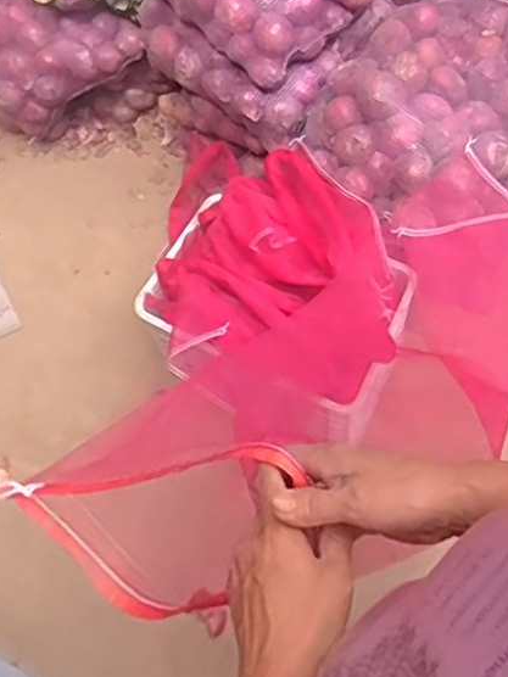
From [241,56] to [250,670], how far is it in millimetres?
1213

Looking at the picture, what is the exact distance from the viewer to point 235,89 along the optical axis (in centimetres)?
147.7

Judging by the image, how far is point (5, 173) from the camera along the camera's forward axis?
1.946m

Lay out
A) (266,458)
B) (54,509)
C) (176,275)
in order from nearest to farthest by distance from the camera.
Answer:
(266,458) → (54,509) → (176,275)

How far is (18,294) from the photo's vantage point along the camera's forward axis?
179.3cm

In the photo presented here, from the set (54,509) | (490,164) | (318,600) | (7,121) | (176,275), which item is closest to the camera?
(318,600)

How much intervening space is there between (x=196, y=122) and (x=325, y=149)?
1.572 ft

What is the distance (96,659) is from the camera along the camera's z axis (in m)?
1.383

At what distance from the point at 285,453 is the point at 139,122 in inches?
65.65

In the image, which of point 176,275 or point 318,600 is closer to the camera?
point 318,600

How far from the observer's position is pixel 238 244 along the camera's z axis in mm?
1337

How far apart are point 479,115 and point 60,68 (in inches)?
42.55

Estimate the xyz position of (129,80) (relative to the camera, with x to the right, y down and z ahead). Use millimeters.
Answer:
(-355, -727, 1840)

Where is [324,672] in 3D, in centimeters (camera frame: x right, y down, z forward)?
(3.7, 16.6, 38.9)

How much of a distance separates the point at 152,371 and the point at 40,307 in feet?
1.143

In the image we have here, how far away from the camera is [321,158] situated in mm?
1366

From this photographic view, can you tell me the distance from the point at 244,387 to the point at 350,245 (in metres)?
0.340

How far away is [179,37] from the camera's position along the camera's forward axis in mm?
1525

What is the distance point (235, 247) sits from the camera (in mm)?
1342

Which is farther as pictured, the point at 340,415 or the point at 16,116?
the point at 16,116

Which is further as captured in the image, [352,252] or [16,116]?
[16,116]

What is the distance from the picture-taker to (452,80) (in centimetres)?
128.5

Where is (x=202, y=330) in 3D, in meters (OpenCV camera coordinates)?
(-0.099, -0.021, 1.349)
